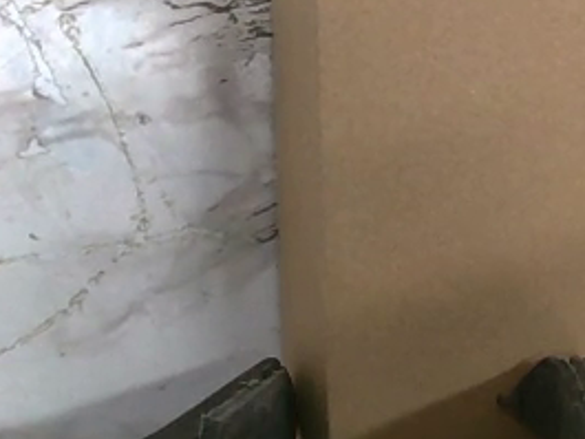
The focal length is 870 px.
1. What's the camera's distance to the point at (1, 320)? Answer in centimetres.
Somewhere near 14.7 centimetres.
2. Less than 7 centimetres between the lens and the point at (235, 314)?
nope
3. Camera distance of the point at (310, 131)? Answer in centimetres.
Roughly 13.7 centimetres from the viewpoint.
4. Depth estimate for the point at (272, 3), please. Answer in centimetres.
15.6 centimetres from the camera.
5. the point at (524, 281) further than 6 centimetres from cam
yep
